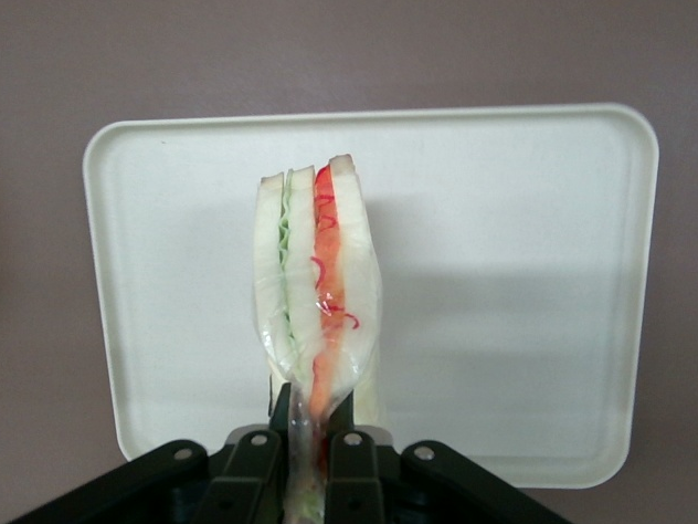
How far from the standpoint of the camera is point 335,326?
15.1cm

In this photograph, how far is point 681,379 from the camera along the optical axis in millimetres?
297

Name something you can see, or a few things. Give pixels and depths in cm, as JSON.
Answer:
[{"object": "sandwich", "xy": [317, 284], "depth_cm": 15.9}, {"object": "tray", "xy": [514, 275], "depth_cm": 29.4}]

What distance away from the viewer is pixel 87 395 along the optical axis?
33.6cm

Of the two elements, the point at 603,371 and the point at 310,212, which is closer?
the point at 310,212

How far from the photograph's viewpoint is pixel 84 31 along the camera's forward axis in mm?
293

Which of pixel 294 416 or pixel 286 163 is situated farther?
pixel 286 163

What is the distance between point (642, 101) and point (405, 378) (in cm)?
24.1

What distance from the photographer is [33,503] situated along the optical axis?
0.355 meters

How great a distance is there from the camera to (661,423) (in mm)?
303

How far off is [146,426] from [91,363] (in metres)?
0.065

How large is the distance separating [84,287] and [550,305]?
341 millimetres

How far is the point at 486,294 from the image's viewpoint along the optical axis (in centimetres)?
29.8

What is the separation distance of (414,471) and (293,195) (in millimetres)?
120

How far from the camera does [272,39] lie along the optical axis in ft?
0.932

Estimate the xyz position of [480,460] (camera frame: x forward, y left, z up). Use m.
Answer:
(0.317, -0.099, -0.149)

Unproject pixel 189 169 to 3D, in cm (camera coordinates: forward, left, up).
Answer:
(30.0, 11.1, 6.4)

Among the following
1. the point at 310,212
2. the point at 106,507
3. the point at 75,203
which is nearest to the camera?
the point at 106,507
